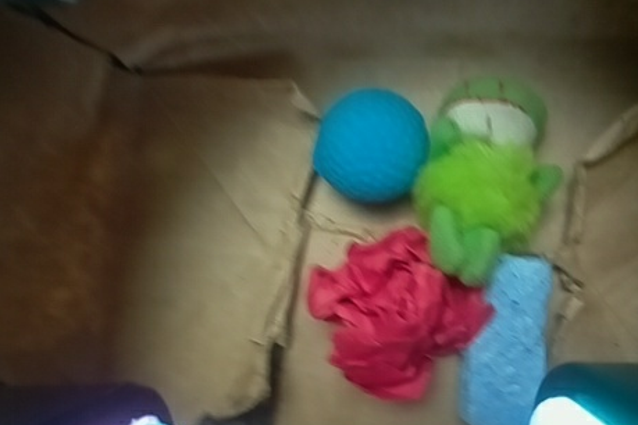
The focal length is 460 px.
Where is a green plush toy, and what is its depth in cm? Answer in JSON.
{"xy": [484, 188], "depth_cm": 14.3}
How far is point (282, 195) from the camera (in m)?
0.191
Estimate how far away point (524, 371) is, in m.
0.154
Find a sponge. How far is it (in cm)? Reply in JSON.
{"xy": [506, 360], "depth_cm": 15.5}
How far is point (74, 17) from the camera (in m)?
0.154
